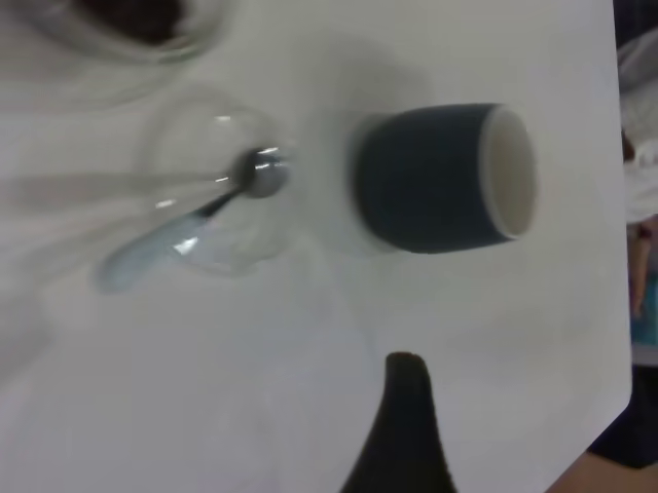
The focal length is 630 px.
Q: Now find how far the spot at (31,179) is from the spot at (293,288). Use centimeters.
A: About 15.2 centimetres.
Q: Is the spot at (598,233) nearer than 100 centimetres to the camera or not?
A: Yes.
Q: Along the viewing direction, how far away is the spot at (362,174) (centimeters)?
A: About 40.9 centimetres.
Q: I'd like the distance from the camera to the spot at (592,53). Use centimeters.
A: About 78.1 centimetres.
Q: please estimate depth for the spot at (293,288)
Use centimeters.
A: About 35.5 centimetres.
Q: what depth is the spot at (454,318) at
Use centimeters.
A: About 49.9 centimetres.
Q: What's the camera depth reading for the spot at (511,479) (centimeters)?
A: About 57.1 centimetres.
